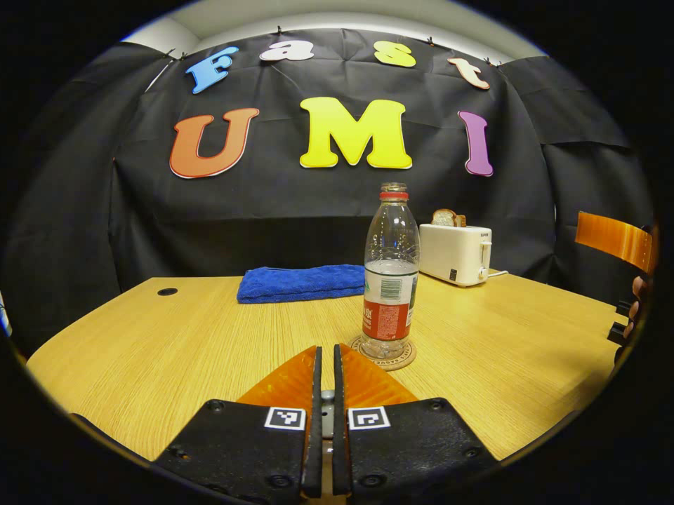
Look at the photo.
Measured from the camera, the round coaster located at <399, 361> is 8.5 inches away.
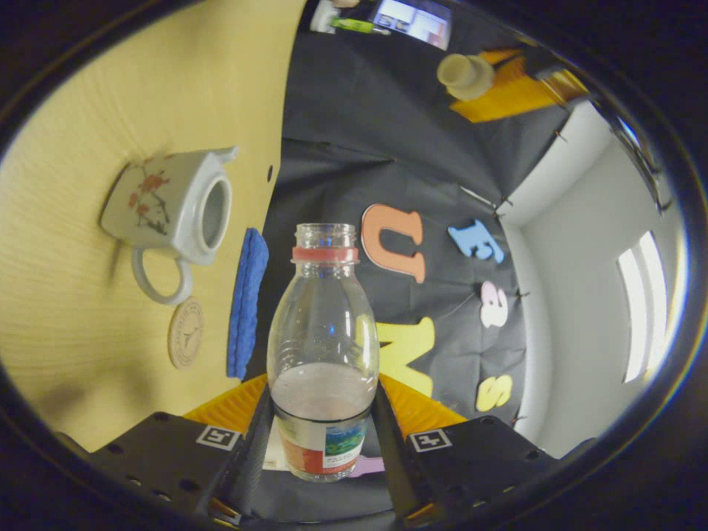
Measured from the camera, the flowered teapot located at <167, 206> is 3.0 inches away.
